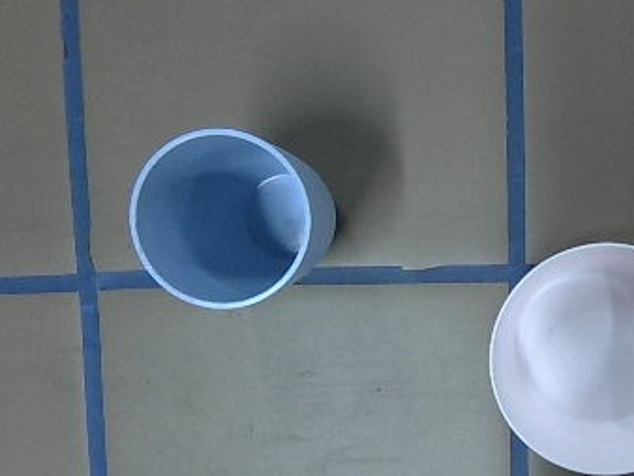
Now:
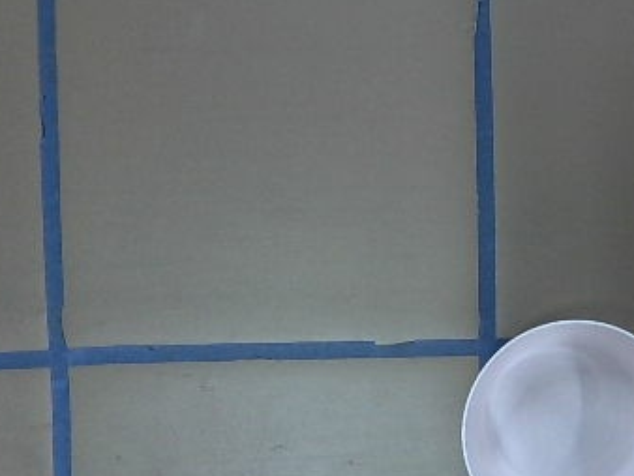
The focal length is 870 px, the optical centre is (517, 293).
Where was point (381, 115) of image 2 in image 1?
[407, 31]
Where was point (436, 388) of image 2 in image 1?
[464, 315]
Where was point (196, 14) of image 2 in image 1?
out of view
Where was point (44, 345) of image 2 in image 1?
[72, 269]
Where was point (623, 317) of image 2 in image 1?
out of view
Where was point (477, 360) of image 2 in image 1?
[506, 287]
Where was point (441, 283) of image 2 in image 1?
[470, 207]
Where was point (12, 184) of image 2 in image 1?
[36, 106]
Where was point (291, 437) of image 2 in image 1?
[319, 363]
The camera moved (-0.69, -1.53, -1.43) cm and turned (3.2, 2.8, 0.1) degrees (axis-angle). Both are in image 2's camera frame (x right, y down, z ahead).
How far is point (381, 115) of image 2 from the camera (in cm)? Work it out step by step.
Same point in image 1: (407, 31)
Lens distortion: small
Corrected for the turn = (407, 31) rotated by (-3.2, -2.8, -0.1) degrees = (365, 82)
Shift in y = 82 - 115 = -33 px
Pixels from centre = 82 - 293 = -211 px
Depth = (focal length * move down - pixels from centre * move ahead) / shift = (870 * (-1.53) - (-211) * (-1.43)) / (-33) = (-1331.1 - 301.73) / (-33) = -1632.83 / (-33) = 49.5 cm
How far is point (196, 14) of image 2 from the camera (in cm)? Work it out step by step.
Same point in image 1: out of view, so can't triangulate
Depth by eye ≈ 48.2 cm
